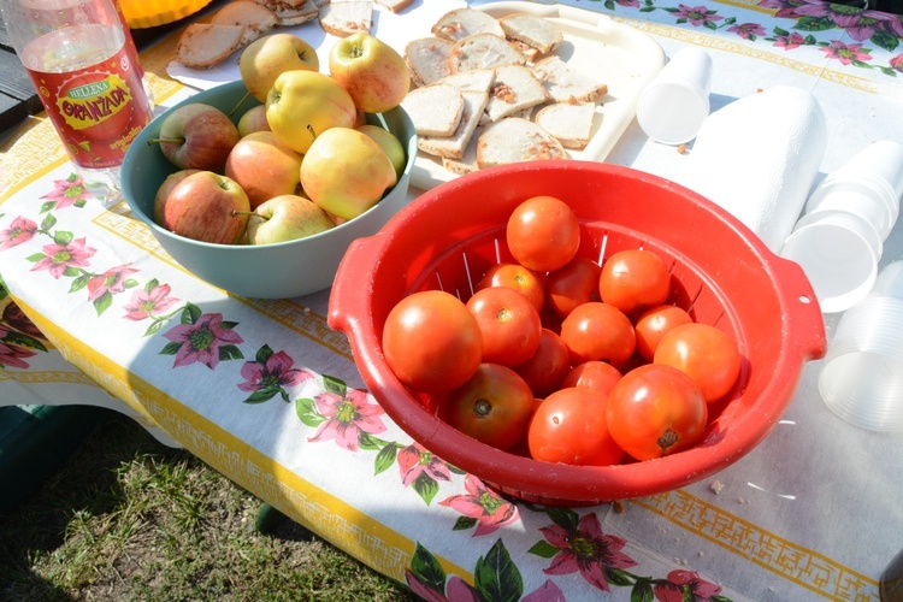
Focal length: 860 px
<question>Find the distance between the green ceramic bowl near <257, 259> and the spot at <785, 193>.
a. 119 centimeters b. 43 centimeters c. 72 centimeters d. 26 centimeters</question>
<answer>b</answer>
<question>Estimate the camera's range to the red tomato near <432, 341>.
a. 54 centimeters b. 33 centimeters</question>
<answer>a</answer>
<question>Which would the camera see as farther away: the spot at <761, 55> or the apple near <346, 172>?
a. the apple near <346, 172> b. the spot at <761, 55></question>
<answer>b</answer>
<question>Depth to the green ceramic bowl, please.
a. 66 centimeters b. 138 centimeters</question>
<answer>a</answer>
<question>How far does the spot at <785, 193> lie from the point of view of this shot?
a. 71 centimeters b. 42 centimeters</question>
<answer>a</answer>
<question>What depth does the camera see the spot at <464, 513> at?
a. 39 centimeters b. 60 centimeters c. 142 centimeters d. 93 centimeters</question>
<answer>b</answer>
<question>From the camera, how far is the spot at <456, 356>?
a. 56 centimeters b. 17 centimeters c. 31 centimeters</question>
<answer>a</answer>
